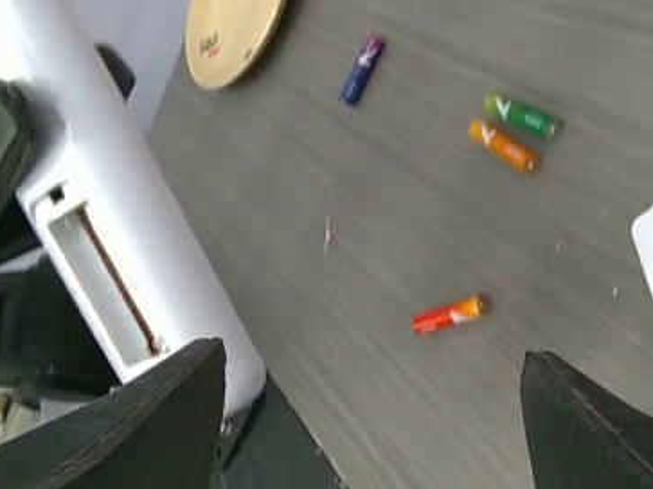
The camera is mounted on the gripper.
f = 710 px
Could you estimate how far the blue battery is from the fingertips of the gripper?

Distance is 303 mm.

